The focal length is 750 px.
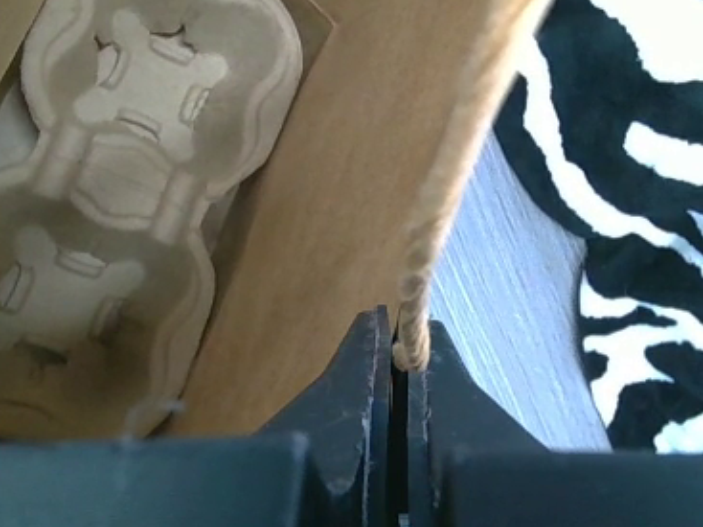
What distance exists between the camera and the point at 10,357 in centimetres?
27.3

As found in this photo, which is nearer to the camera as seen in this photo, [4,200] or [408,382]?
[408,382]

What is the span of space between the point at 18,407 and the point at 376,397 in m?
0.217

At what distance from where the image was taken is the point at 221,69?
0.285 m

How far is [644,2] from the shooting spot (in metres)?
0.390

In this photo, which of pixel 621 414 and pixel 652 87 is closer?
pixel 652 87

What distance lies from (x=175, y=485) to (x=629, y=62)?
419 millimetres

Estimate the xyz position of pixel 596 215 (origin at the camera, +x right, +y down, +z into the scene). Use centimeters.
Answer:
(15.6, -3.0, 46.4)

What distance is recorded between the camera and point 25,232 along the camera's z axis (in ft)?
0.876

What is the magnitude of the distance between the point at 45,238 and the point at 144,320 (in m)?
0.045

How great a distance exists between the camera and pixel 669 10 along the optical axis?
384mm

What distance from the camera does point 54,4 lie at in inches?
10.32

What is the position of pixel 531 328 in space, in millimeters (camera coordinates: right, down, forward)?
(118, 42, 483)

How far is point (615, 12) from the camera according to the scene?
1.307 feet

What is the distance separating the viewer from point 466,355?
1.500 feet

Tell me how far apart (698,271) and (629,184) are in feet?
0.218

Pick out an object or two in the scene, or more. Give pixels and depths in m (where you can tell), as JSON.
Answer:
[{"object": "twine handle", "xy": [454, 165]}, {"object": "pulp cup tray", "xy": [92, 183], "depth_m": 0.272}]

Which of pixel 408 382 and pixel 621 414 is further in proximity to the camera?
pixel 621 414
